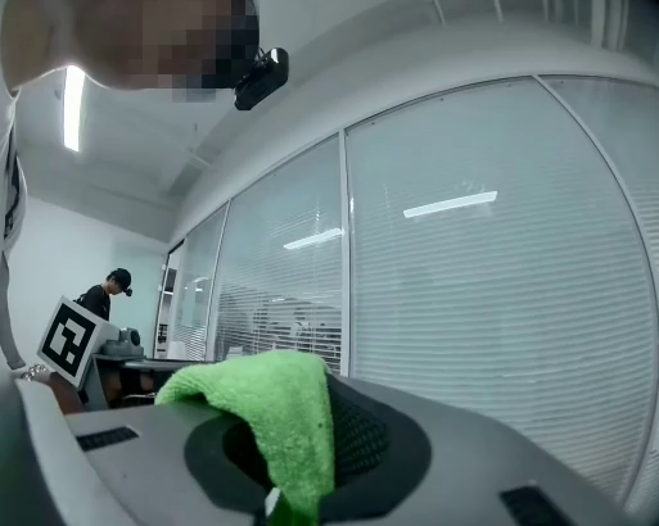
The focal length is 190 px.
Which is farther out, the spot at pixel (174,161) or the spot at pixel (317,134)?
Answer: spot at pixel (174,161)
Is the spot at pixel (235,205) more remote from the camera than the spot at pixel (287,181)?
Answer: Yes
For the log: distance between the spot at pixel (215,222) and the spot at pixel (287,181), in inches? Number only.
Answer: 35.7
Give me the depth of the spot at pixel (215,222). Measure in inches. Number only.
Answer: 62.2
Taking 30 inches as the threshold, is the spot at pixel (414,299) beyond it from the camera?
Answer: No
